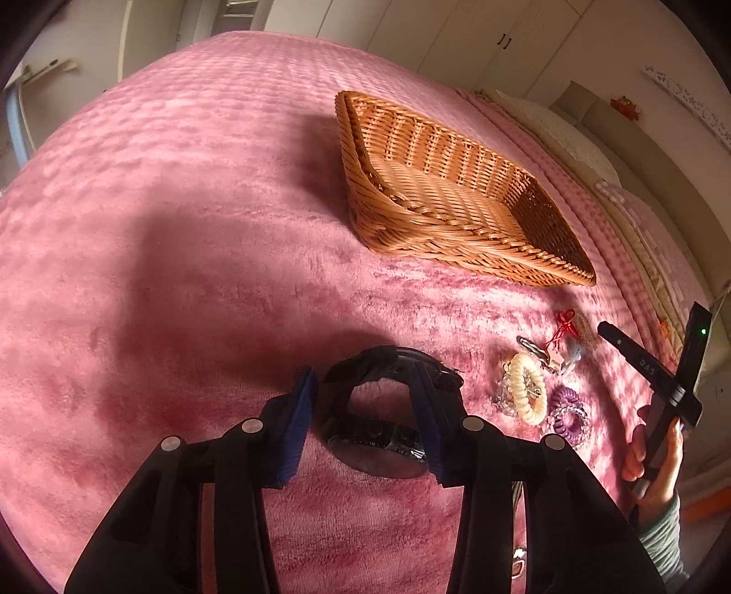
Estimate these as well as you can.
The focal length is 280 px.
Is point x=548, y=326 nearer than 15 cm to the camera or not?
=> no
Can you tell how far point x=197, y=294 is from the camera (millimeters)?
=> about 128 mm
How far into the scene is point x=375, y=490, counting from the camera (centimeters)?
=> about 11.2 cm
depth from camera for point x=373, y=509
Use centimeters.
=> about 10.6 cm
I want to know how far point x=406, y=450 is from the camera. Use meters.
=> about 0.090 m
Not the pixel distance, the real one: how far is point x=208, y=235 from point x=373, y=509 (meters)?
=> about 0.175 m
